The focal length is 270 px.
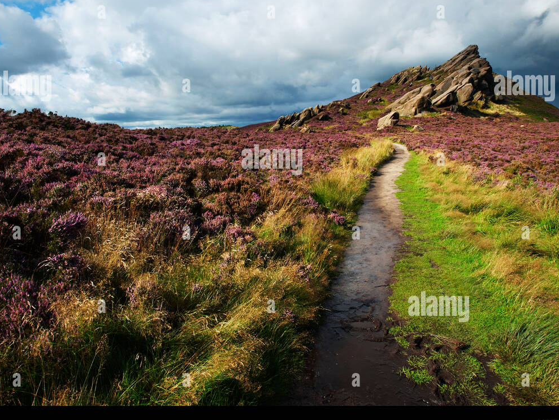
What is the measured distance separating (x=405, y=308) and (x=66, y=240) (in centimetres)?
641

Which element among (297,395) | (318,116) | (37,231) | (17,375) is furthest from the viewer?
(318,116)

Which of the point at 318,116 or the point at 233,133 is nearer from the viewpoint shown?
the point at 233,133

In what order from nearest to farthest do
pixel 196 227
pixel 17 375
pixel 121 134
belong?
pixel 17 375 → pixel 196 227 → pixel 121 134

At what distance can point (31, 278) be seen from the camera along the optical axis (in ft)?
12.4

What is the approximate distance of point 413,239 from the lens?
8.44 metres

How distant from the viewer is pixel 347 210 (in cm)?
1088

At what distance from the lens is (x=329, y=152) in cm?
2330

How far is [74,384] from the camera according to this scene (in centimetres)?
293

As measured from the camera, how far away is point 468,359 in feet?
13.8

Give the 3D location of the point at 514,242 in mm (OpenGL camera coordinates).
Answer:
(5998, -787, -7240)

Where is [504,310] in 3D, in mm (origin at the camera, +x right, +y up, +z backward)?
(3965, -1739, -5100)

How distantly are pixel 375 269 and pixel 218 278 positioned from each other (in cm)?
394

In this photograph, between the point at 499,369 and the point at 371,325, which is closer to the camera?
the point at 499,369

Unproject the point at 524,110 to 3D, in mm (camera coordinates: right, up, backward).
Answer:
(55961, 22991, -61827)

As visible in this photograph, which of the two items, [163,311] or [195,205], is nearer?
[163,311]

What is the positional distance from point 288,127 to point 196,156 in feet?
179

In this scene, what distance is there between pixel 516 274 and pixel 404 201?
258 inches

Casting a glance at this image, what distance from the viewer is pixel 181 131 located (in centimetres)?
2205

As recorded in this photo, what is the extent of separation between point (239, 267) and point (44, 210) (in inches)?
158

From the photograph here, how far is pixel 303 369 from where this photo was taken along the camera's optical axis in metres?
4.05

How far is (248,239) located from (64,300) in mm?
3631

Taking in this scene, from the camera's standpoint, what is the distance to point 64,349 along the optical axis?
10.2 ft
